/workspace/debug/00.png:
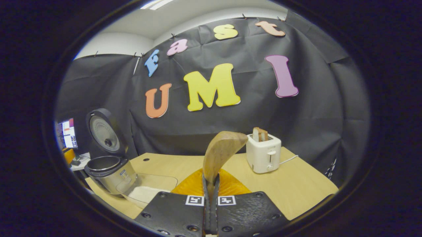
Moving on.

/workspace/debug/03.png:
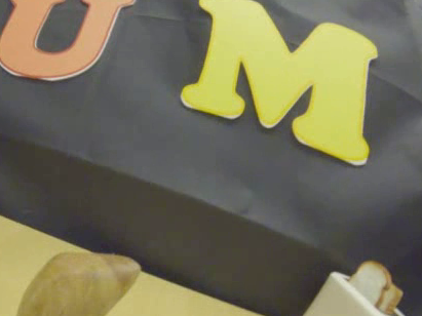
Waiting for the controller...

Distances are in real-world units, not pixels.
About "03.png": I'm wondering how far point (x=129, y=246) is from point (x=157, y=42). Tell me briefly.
Roughly 0.474 meters in a straight line.
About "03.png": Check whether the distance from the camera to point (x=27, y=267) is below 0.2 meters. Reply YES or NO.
NO
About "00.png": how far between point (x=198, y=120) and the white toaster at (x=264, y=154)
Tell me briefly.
Looks like 0.449 meters.
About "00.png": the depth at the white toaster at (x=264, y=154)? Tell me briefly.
Roughly 0.371 meters.
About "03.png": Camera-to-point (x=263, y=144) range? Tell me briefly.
It's roughly 0.604 meters from the lens.
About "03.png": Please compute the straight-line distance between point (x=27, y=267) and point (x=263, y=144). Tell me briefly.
Roughly 0.459 meters.
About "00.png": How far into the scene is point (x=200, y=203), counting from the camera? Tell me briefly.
Depth: 0.062 meters.
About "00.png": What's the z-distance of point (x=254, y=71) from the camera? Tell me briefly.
Around 0.492 meters.
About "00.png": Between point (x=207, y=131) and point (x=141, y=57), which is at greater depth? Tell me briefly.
Point (x=141, y=57).
